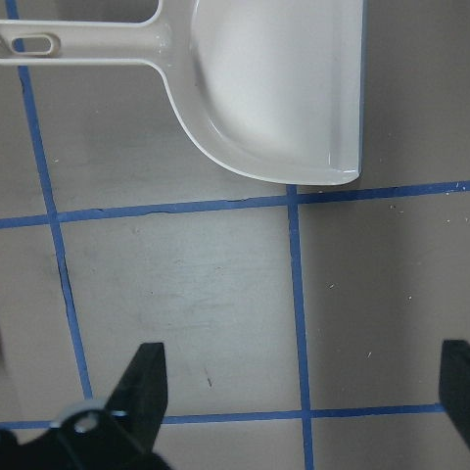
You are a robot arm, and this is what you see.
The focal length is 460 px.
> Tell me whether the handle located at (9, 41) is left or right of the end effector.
I'm going with left.
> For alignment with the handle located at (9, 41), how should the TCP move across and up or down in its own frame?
To line the gripper up with the handle located at (9, 41) in its own frame, it should move 20.9 cm left and 14.0 cm up.
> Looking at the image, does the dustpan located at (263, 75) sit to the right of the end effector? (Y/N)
N
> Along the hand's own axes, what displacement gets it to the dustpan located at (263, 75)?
Shift 2.4 cm left, 12.4 cm up and 27.8 cm forward.
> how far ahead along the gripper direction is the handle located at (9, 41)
20.6 cm from the fingertips.
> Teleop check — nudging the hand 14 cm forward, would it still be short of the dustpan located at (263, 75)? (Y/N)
Y
